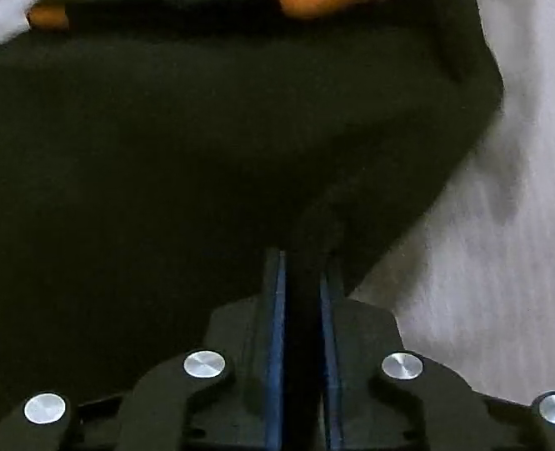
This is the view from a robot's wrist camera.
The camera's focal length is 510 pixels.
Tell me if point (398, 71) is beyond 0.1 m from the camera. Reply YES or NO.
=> YES
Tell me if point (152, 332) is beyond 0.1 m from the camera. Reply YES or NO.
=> YES
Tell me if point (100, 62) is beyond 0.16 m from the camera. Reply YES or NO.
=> YES
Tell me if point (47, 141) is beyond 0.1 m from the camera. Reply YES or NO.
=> YES
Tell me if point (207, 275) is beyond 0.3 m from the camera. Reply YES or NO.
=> NO
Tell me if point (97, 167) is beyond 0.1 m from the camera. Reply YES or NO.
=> YES
